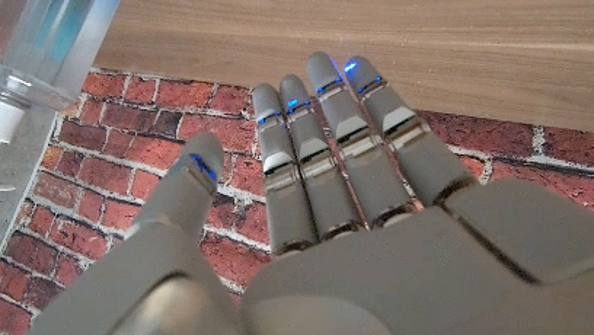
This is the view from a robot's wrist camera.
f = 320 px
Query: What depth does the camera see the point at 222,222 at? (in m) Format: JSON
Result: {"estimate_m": 0.610}
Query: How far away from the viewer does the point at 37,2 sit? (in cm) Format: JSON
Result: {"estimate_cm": 26.3}
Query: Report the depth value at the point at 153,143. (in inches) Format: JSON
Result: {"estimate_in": 28.7}
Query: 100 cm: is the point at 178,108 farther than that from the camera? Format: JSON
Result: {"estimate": false}
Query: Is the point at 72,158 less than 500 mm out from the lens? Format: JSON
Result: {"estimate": false}
